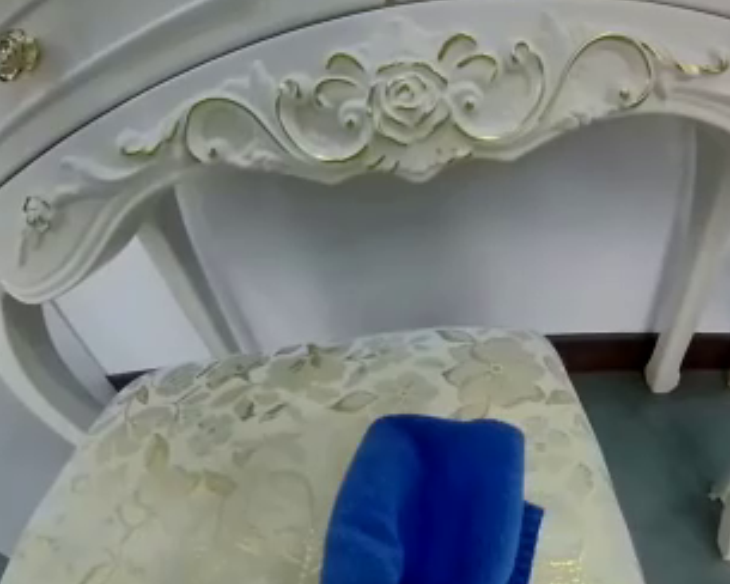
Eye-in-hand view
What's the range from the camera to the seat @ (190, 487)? 14.8 cm.
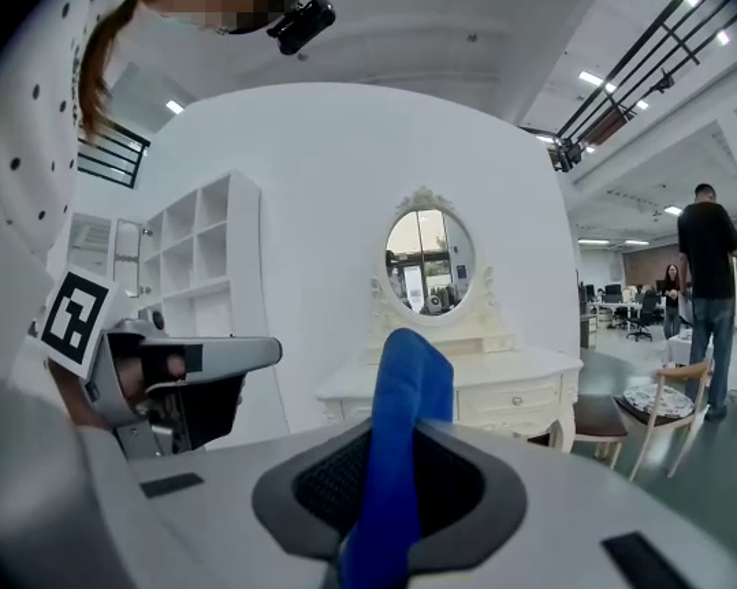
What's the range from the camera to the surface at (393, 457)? 8.1 cm.
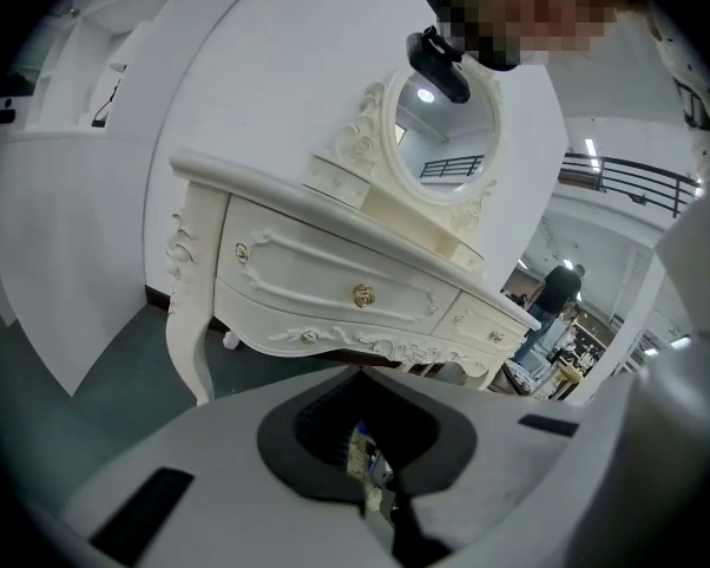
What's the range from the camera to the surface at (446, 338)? 37.1 cm.
